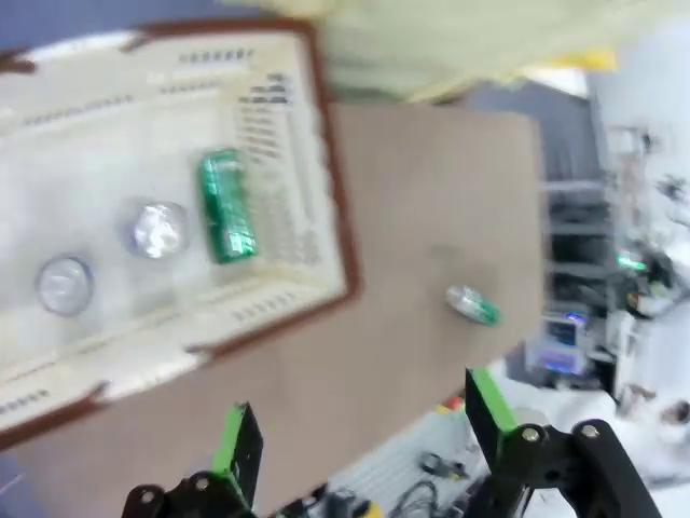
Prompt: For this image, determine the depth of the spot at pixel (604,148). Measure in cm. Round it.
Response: 336 centimetres.

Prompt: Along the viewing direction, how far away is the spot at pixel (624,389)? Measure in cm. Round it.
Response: 223 centimetres.

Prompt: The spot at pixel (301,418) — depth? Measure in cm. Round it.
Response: 56 centimetres.

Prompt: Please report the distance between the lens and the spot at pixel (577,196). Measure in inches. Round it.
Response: 115 inches.

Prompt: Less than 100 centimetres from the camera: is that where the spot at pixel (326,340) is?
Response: Yes.

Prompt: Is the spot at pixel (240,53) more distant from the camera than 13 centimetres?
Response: Yes.

